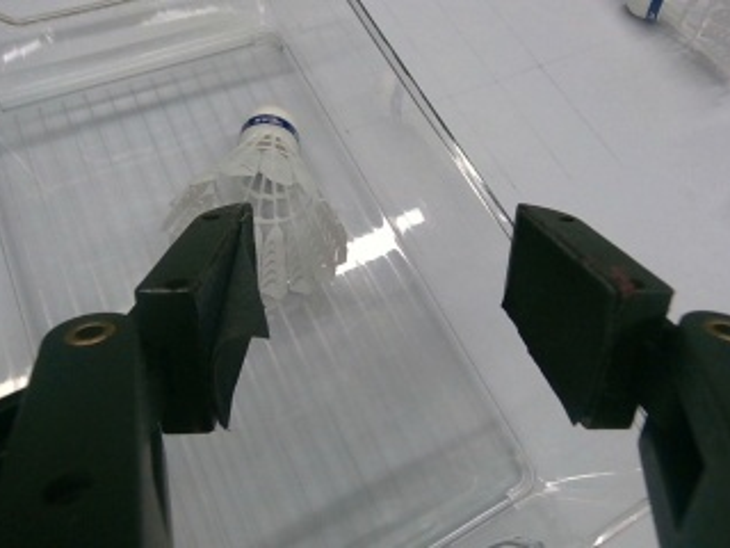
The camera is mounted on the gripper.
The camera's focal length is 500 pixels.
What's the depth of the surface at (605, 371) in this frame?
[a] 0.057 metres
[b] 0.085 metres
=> [b] 0.085 metres
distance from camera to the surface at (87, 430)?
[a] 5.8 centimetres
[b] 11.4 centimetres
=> [a] 5.8 centimetres
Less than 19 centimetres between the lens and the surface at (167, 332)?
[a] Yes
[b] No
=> [a] Yes
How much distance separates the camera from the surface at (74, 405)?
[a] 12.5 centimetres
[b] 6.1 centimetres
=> [b] 6.1 centimetres
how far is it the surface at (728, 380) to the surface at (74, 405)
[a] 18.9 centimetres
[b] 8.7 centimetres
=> [b] 8.7 centimetres
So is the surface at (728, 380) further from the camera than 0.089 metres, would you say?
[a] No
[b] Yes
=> [a] No
